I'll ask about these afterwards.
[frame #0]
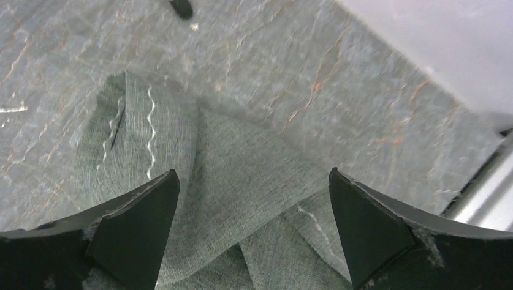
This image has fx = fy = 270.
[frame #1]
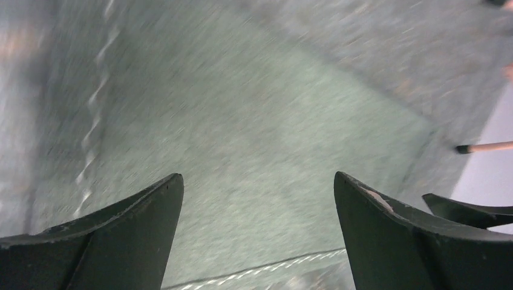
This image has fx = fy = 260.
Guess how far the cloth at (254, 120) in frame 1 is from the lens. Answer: 0.216 m
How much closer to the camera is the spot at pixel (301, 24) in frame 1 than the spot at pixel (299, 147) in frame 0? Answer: 0.063 m
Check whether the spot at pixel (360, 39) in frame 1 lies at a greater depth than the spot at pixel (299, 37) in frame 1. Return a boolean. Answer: true
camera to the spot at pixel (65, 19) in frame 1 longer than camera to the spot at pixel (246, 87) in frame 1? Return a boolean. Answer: false
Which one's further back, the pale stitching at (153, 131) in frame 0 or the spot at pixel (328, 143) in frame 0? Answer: the spot at pixel (328, 143) in frame 0
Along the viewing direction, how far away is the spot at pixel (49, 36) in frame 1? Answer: 0.126 m
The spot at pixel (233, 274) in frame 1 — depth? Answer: 0.267 m
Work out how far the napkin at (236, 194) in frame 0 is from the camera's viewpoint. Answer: 0.237 m
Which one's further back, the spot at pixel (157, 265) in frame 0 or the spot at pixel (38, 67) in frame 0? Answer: the spot at pixel (38, 67) in frame 0
